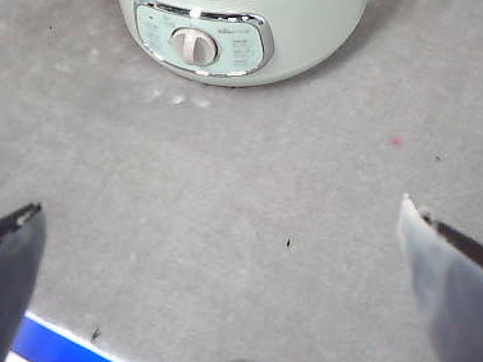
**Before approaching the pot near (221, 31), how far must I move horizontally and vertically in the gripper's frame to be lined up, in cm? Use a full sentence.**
Aligning the claw with the pot near (221, 31) in gripper coordinates takes 0.9 centimetres left and 3.6 centimetres down.

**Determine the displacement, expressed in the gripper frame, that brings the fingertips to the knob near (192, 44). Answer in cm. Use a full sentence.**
In the end effector's frame, the offset from the fingertips to the knob near (192, 44) is 3.2 centimetres left, 4.8 centimetres down and 33.5 centimetres forward.

